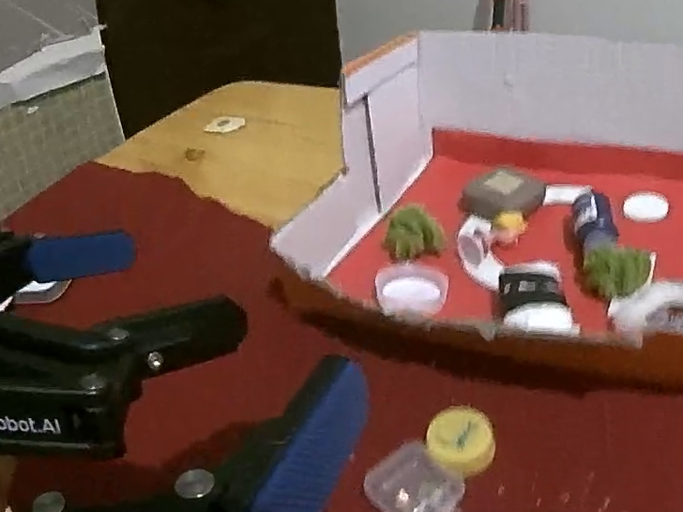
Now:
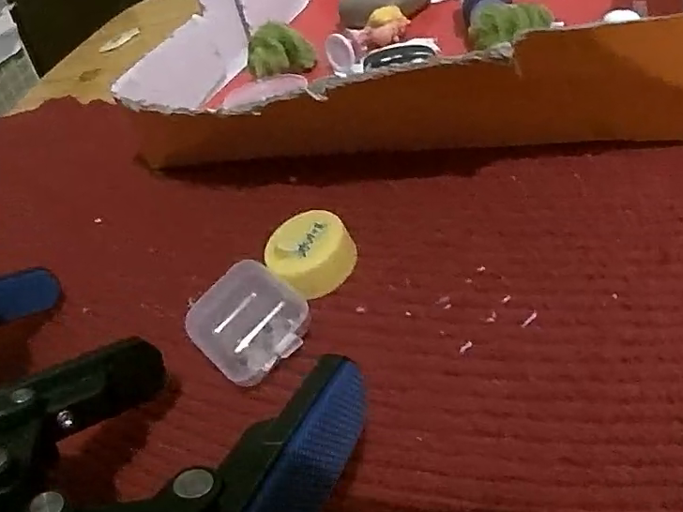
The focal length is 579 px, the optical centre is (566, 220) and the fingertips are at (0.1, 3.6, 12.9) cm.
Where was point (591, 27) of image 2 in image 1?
out of view
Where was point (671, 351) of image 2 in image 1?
out of view
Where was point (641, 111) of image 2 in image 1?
out of view
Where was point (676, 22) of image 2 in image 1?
out of view
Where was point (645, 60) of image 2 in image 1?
out of view
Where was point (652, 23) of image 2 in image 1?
out of view
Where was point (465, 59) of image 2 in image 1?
[601, 339]
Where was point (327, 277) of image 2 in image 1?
[476, 464]
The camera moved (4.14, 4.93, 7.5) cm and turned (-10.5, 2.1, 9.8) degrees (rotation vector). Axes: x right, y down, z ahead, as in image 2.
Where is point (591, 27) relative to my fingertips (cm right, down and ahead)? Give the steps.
In image 1: out of view, so can't triangulate
Depth: about 15.8 cm
Right of the camera: about 0.7 cm
Down from the camera: about -5.5 cm
Offset = (right, down, depth) - fingertips = (0.7, -5.5, 15.8) - (0.1, 3.6, 12.9) = (0.6, -9.1, 2.9) cm
Between the fingers? no
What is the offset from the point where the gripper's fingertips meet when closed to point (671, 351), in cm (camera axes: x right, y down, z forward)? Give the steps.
In image 1: out of view, so can't triangulate
Depth: about 14.4 cm
Right of the camera: about 2.7 cm
Down from the camera: about 3.4 cm
Offset = (right, down, depth) - fingertips = (2.7, 3.4, 14.4) - (0.1, 3.6, 12.9) = (2.6, -0.2, 1.5) cm
Between the fingers? maybe
